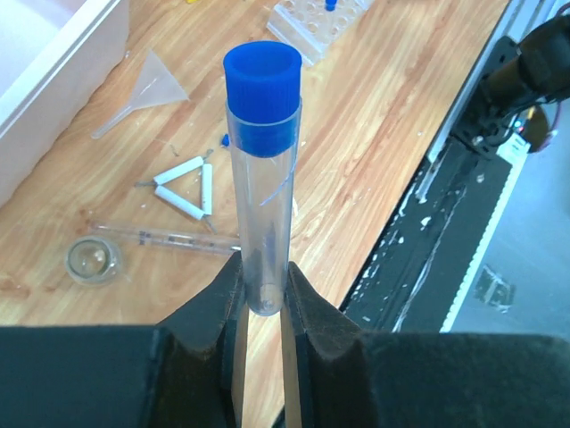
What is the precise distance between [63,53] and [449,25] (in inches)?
20.52

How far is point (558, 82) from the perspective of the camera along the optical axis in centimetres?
44.4

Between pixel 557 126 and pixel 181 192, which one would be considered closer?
pixel 181 192

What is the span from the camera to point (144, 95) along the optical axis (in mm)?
392

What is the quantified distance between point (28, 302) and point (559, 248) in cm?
65.0

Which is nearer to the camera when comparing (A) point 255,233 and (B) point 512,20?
(A) point 255,233

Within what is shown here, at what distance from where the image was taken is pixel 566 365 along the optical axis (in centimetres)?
3.3

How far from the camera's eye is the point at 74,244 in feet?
0.956

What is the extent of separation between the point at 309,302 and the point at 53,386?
74mm

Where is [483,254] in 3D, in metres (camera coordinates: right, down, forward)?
(0.253, 0.052, 0.503)

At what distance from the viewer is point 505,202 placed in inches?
20.88

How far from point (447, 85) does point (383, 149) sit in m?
0.149

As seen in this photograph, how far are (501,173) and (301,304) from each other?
0.534m

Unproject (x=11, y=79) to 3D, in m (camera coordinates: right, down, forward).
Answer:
(-0.273, -0.134, 0.368)

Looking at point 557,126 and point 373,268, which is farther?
point 557,126

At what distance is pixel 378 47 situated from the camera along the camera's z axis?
516mm

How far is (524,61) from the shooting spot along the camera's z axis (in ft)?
1.539

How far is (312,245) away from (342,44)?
0.265 metres

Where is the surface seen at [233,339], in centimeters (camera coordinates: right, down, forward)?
(-1.1, 2.6, 7.8)

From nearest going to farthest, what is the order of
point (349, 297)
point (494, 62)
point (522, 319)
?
point (349, 297) < point (522, 319) < point (494, 62)

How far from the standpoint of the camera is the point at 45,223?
0.357m

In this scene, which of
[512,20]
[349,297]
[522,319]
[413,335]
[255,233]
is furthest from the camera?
[512,20]

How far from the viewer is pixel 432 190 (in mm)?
501
